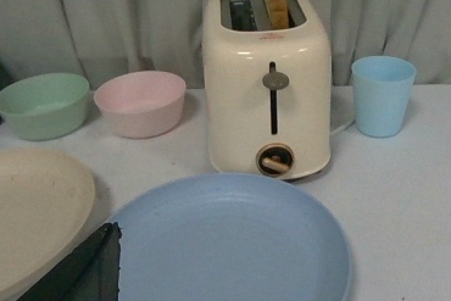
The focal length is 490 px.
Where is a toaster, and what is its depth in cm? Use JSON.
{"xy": [267, 77], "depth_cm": 45.1}
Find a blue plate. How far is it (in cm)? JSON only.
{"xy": [235, 260], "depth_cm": 43.2}
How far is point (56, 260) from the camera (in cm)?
41.0
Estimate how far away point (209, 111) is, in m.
0.513
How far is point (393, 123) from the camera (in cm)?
59.2
